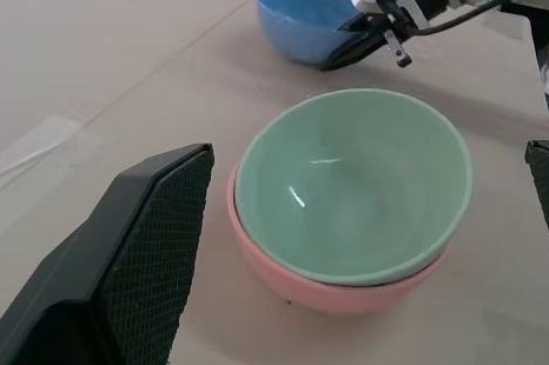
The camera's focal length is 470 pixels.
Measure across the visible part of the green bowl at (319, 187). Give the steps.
Actual size: about 12.3 cm
Endpoints: (236, 187), (470, 187)
Size in pixels = 470 - 236 = 234 px
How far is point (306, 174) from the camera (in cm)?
30.0
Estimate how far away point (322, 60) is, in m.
0.479
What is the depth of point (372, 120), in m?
0.300
